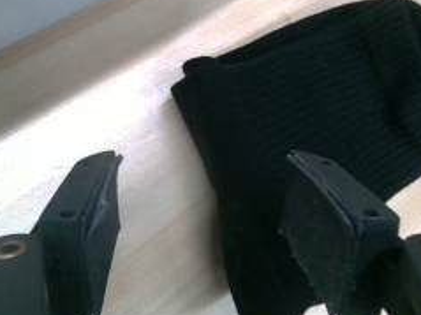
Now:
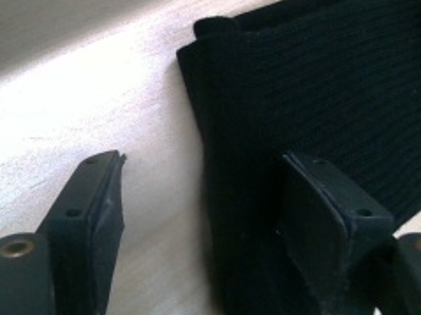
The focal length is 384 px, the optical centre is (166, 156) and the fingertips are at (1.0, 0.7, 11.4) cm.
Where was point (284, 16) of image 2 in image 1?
[256, 52]
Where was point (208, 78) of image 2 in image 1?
[200, 102]
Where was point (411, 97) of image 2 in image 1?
[367, 112]
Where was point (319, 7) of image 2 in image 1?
[283, 44]
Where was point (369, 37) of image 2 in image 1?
[326, 65]
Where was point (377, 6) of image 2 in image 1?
[331, 40]
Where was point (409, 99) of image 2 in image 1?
[365, 113]
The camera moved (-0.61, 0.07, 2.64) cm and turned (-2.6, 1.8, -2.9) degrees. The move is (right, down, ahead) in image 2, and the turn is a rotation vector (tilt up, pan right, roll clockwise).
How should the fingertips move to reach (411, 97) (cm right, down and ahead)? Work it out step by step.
In image 1: (367, 112)
Lens distortion: small
With the camera's turn undone = (367, 112) rotated by (2.6, -1.8, 2.9) degrees = (355, 105)
Disparity in x = 355 - 411 = -56 px
Pixels from centre = 355 - 166 = 189 px
Depth = (focal length * move right - pixels from centre * move ahead) / disparity = (384 * (-0.61) - 189 * 2.64) / (-56) = (-234.24 - 498.96) / (-56) = -733.2 / (-56) = 13.1 cm
Right of the camera = (x - centre x) * depth / focal length = (411 - 166) * 13.1 / 384 = 8.4 cm
Down from the camera = (y - centre y) * depth / focal length = (97 - 156) * 13.1 / 384 = -2.0 cm
Offset = (right, down, depth) - fingertips = (8.4, -2.0, 13.1) - (1.0, 0.7, 11.4) = (7.4, -2.7, 1.7) cm
Between the fingers? no
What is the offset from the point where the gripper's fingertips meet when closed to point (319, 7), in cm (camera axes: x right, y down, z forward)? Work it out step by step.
In image 1: (283, 44)
Lens distortion: small
With the camera's turn undone = (283, 44) rotated by (2.6, -1.8, 2.9) degrees = (277, 32)
Disparity in x = 277 - 319 = -42 px
Pixels from centre = 277 - 166 = 111 px
Depth = (focal length * move right - pixels from centre * move ahead) / disparity = (384 * (-0.61) - 111 * 2.64) / (-42) = (-234.24 - 293.04) / (-42) = -527.28 / (-42) = 12.6 cm
Right of the camera = (x - centre x) * depth / focal length = (319 - 166) * 12.6 / 384 = 5.0 cm
Down from the camera = (y - centre y) * depth / focal length = (7 - 156) * 12.6 / 384 = -4.9 cm
Offset = (right, down, depth) - fingertips = (5.0, -4.9, 12.6) - (1.0, 0.7, 11.4) = (4.0, -5.6, 1.2) cm
Between the fingers? no
